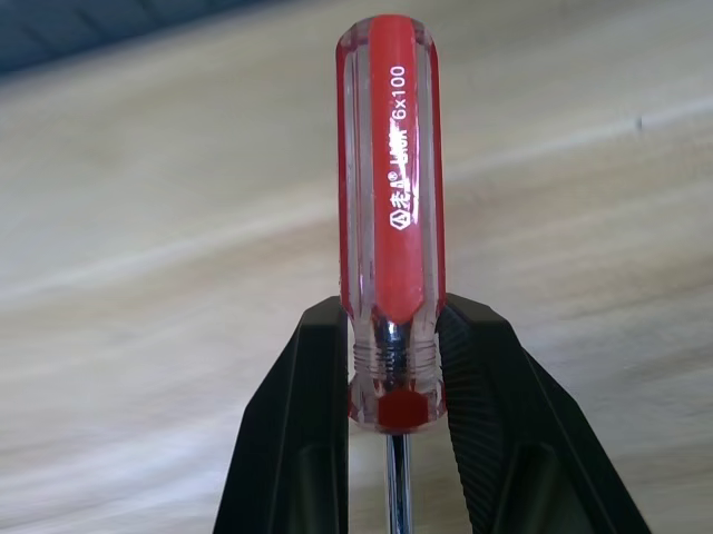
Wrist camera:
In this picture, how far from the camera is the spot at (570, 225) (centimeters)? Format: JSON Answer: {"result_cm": 16.6}
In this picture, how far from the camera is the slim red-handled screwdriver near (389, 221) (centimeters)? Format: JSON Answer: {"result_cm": 8.7}
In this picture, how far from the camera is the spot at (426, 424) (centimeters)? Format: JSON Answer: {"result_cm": 9.0}
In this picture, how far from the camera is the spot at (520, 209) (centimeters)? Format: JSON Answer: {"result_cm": 17.0}
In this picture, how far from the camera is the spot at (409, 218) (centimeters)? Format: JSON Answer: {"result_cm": 8.7}
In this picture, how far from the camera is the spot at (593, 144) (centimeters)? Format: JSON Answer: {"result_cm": 17.6}
